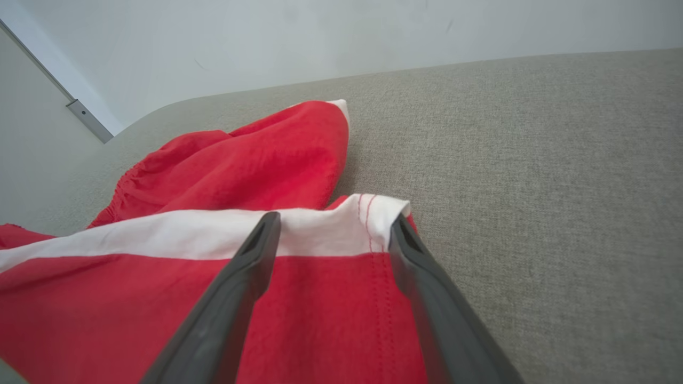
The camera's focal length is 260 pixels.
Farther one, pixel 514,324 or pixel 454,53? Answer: pixel 454,53
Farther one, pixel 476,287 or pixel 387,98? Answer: pixel 387,98
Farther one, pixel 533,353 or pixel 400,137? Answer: pixel 400,137
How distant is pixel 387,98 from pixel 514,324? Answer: ~20.2 cm
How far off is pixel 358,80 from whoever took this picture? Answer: ~28.5 cm
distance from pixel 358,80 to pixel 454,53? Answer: ~22.1 cm
